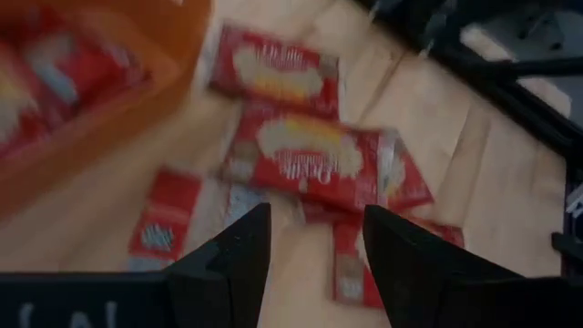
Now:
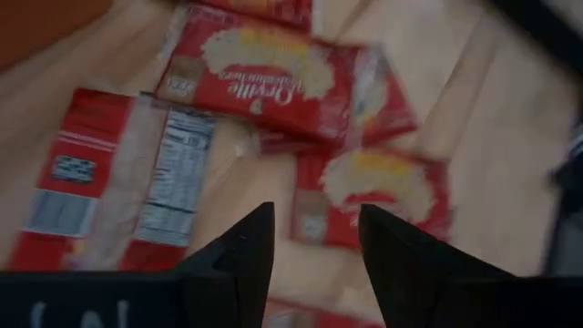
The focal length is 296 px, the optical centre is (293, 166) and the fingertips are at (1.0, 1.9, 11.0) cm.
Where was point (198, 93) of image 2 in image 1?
[255, 174]
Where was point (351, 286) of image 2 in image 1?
out of view
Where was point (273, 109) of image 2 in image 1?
[317, 187]
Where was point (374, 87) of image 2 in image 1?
[394, 165]
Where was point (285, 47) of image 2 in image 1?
[321, 134]
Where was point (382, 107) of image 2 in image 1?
[402, 182]
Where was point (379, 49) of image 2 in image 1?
[395, 133]
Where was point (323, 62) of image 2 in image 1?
[353, 146]
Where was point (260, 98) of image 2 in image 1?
[306, 178]
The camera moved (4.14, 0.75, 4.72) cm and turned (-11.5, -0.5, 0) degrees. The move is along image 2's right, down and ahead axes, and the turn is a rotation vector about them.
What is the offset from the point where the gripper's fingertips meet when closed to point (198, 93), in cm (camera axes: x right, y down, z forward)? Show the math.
In image 1: (255, 174)
Lens distortion: small
Corrected for the turn = (255, 174) rotated by (11.5, 0.5, 0) degrees = (257, 114)
Parallax in x = 257 − 198 = 59 px
Pixels from centre = 257 − 293 = -36 px
Depth = (focal length × move right − pixels from centre × move ahead) ÷ parallax = (296 × 4.14 − (-36) × 4.72) ÷ 59 = (1225.44 − (-169.92)) ÷ 59 = 1395.36 ÷ 59 = 23.7 cm
Right of the camera = (x − centre x) × depth ÷ focal length = (198 − 293) × 23.7 ÷ 296 = -7.6 cm
Down from the camera = (y − centre y) × depth ÷ focal length = (93 − 166) × 23.7 ÷ 296 = -5.8 cm
From the fingertips = (right, down, depth) − fingertips = (-7.6, -5.8, 23.7) − (1.0, 1.9, 11.0) = (-8.6, -7.7, 12.7) cm
Between the fingers? no
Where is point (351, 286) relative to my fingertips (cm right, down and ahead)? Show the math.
In image 1: out of view, so can't triangulate
Estimated depth ≈ 25.6 cm
Right of the camera = (x − centre x) × depth ÷ focal length = (351 − 293) × 25.6 ÷ 296 = 5.0 cm
Down from the camera = (y − centre y) × depth ÷ focal length = (286 − 166) × 25.6 ÷ 296 = 10.4 cm
From the fingertips = (right, down, depth) − fingertips = (5.0, 10.4, 25.6) − (1.0, 1.9, 11.0) = (4.0, 8.5, 14.6) cm
Between the fingers? no
